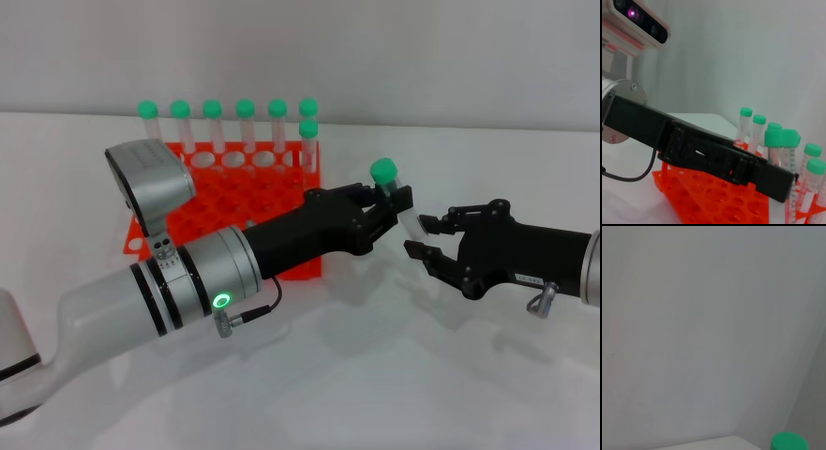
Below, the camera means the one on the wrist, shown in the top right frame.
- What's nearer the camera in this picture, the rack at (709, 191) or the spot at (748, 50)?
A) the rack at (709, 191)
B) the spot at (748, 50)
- A
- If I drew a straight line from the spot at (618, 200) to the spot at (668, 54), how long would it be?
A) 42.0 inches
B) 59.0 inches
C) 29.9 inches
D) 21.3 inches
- C
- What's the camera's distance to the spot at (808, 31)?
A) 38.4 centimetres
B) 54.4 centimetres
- B
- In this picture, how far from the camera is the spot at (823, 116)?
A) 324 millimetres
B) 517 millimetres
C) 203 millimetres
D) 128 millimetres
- B
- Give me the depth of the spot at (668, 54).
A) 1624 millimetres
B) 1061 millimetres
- B
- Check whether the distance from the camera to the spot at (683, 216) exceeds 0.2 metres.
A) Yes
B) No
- A
